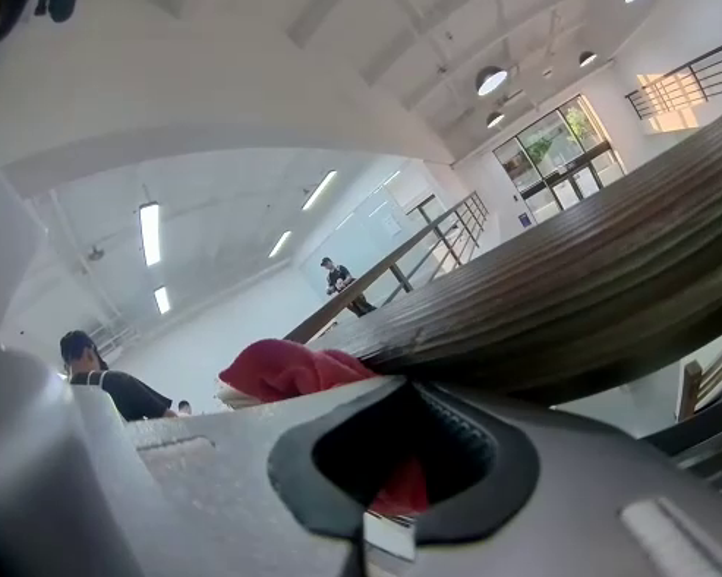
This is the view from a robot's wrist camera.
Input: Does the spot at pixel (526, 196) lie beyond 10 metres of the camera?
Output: nope
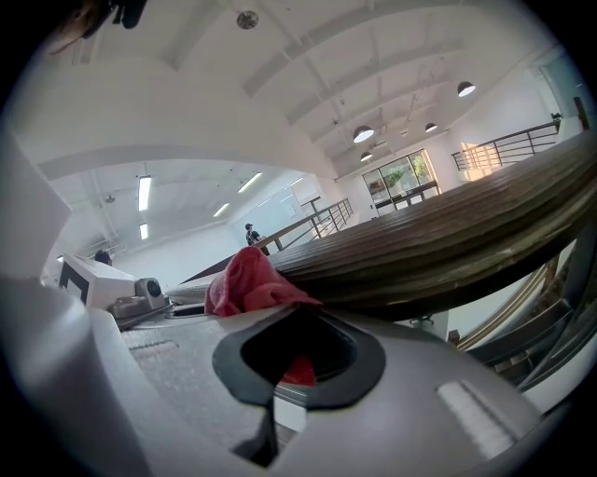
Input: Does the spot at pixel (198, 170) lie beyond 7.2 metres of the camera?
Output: nope
